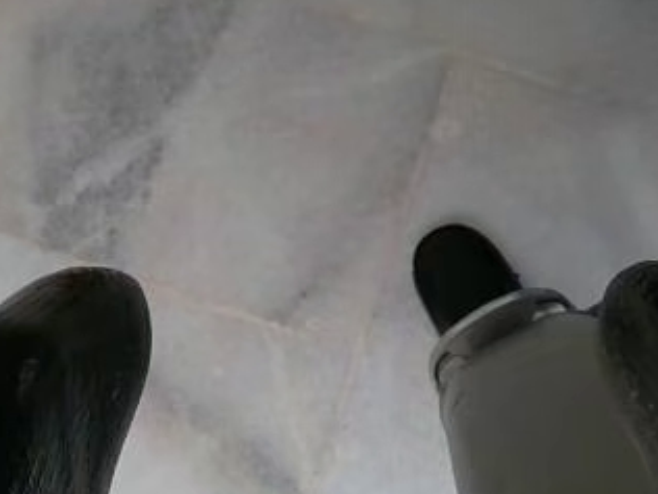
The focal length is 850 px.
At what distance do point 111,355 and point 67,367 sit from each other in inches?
0.54

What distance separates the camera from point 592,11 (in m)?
0.636

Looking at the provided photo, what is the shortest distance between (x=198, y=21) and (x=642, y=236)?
38.3cm

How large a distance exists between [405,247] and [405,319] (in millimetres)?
56

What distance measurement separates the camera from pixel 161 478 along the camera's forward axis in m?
0.696

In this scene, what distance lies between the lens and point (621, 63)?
634 mm

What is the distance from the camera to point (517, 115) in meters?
0.644

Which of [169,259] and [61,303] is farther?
[169,259]

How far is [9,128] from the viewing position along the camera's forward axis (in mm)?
712

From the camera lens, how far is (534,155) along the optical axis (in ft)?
2.108

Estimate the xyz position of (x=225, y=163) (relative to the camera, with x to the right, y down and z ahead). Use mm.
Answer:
(-83, -67, 680)

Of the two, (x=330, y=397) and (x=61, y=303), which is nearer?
(x=61, y=303)

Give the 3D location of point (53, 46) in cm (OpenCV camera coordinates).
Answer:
(-23.2, -16.8, 70.5)

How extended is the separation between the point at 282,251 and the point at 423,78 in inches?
6.85

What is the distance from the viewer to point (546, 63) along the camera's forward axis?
64.0 centimetres

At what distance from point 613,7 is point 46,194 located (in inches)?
18.68

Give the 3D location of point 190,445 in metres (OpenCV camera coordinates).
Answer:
(-0.113, 0.161, 0.691)

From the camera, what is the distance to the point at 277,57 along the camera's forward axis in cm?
67.1

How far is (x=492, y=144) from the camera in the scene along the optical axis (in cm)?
64.7

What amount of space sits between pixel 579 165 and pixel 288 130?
22.5 centimetres

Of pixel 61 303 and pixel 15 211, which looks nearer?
pixel 61 303
